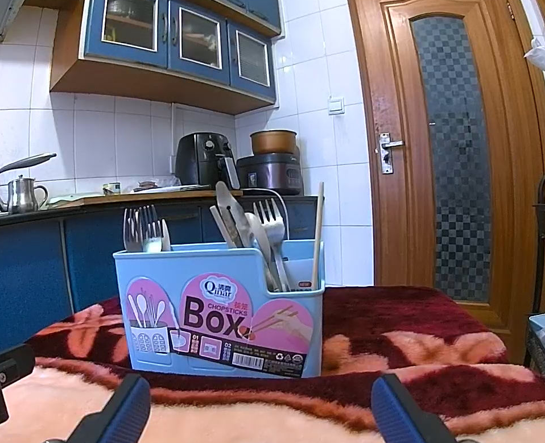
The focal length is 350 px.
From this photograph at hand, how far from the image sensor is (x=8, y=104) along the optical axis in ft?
3.241

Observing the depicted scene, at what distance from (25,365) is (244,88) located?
64.45 inches

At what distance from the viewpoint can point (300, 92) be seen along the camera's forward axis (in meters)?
1.750

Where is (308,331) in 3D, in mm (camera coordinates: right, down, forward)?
(30, 88, 270)

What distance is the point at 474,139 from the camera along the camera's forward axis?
4.117ft

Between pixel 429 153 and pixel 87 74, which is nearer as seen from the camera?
pixel 87 74

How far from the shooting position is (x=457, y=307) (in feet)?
1.397

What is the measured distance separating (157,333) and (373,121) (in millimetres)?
1461

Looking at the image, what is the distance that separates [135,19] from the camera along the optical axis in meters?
1.119

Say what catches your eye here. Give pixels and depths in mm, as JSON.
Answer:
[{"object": "light blue utensil box", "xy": [221, 315], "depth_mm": 275}]

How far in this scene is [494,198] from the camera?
4.027 feet

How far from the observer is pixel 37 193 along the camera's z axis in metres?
1.044

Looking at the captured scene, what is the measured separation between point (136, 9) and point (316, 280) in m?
1.343

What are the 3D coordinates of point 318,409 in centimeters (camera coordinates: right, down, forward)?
(3.3, 12.8, 21.4)

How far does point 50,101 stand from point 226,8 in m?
0.887

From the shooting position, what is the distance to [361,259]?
1.624 meters

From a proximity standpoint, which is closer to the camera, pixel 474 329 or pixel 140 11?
pixel 474 329

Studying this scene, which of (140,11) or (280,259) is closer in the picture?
(280,259)
